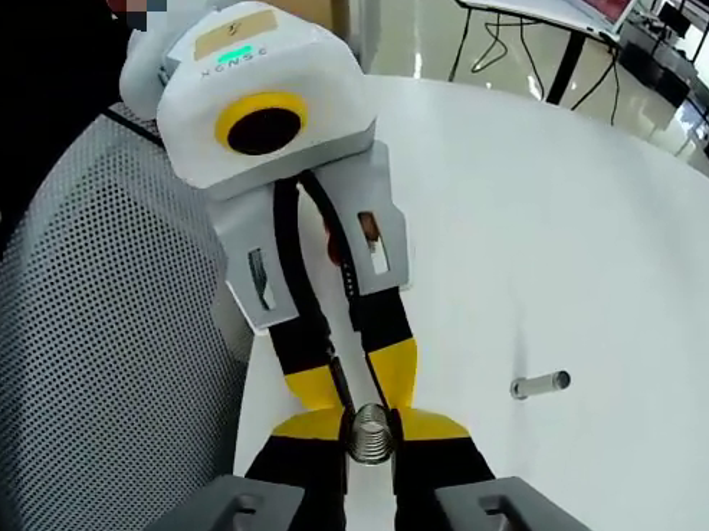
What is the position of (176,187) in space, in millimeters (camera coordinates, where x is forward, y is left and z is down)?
(182, 124, -55)

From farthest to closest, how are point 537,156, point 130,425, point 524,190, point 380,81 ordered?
point 380,81
point 537,156
point 524,190
point 130,425

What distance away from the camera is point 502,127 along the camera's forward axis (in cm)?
31.7

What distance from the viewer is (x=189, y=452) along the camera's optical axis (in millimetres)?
172

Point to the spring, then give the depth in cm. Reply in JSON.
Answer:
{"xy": [371, 428], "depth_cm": 10.8}

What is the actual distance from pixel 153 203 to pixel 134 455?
16.7 cm

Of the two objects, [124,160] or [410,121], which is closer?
[124,160]

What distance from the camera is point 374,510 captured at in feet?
0.50

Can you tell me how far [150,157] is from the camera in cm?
15.8

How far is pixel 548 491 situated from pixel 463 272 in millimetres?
192

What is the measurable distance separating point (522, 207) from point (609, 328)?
0.468 ft

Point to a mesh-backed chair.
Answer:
(104, 338)

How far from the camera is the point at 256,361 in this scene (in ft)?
0.69

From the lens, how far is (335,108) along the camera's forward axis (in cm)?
8.3

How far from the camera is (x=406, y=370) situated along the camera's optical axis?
0.398 ft

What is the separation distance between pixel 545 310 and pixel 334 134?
8.41 inches

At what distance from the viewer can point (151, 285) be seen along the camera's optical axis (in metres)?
0.17

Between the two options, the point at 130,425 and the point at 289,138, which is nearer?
the point at 289,138

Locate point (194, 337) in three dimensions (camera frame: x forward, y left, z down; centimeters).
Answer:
(19.6, 11.7, 5.1)
